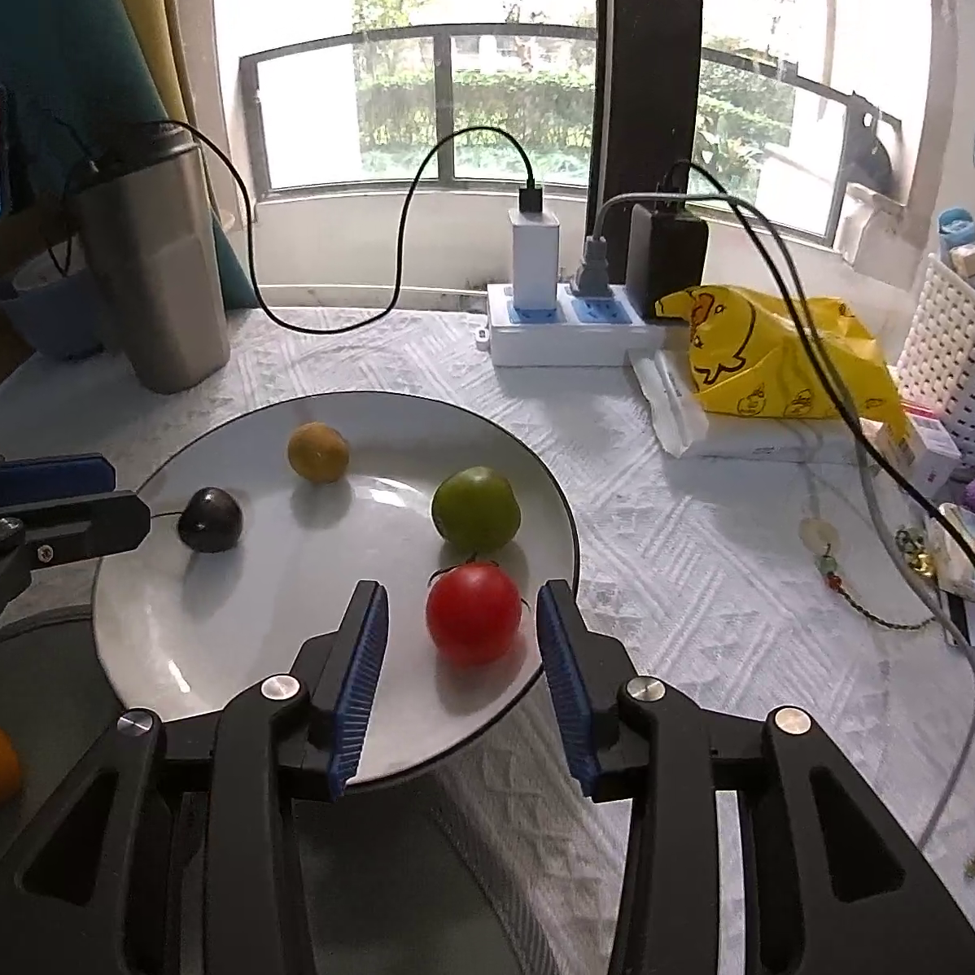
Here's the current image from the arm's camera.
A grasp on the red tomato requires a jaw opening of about 1.1 in.
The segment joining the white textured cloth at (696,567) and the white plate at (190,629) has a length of 7.9 in.
